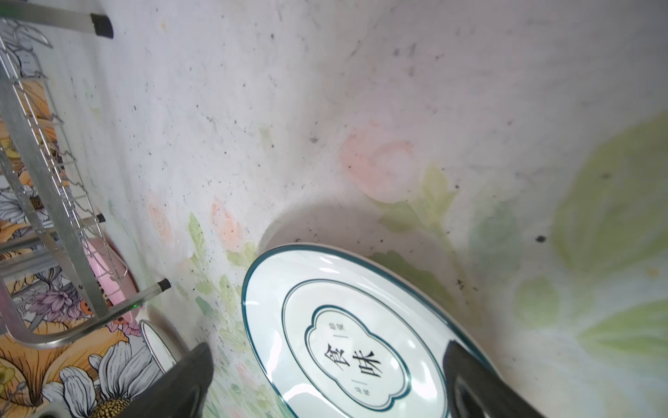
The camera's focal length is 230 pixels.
How far does the hand need to go straight ahead to be even with the white plate seen at column 351, row 335? No need to be exact. Approximately 5 centimeters.
The white plate seen at column 351, row 335 sits on which side of the fingers, left or right? Right.
